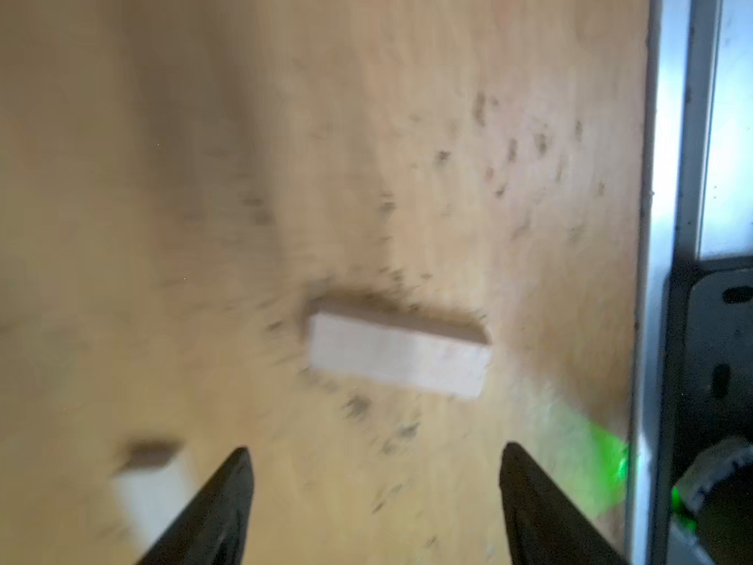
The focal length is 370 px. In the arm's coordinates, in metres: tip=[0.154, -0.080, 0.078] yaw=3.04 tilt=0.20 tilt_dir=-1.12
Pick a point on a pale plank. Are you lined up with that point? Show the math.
Pale plank: at (397, 353)
Spot straight below the gripper: (385, 345)
Error right in the picture ≈ 0.004 m
Error up in the picture ≈ -0.004 m
Picture right, in the arm's axes = (cos(yaw), sin(yaw)) = (cos(3.04), sin(3.04)) = (-0.995, 0.101)
Picture up, in the arm's axes = (-sin(yaw), cos(yaw)) = (-0.101, -0.995)
Move = error right × picture right + error up × picture up = 0.004 × (-0.995, 0.101) + (-0.004) × (-0.101, -0.995) = (-0.004, 0.004) m
Goal = tip + move = (0.154, -0.080) + (-0.004, 0.004) = (0.150, -0.076) m
Length of the move = √((-0.004)² + 0.004²) = 0.006 m
Lined up (within 0.02 m)? 0.006 < 0.02, so yes
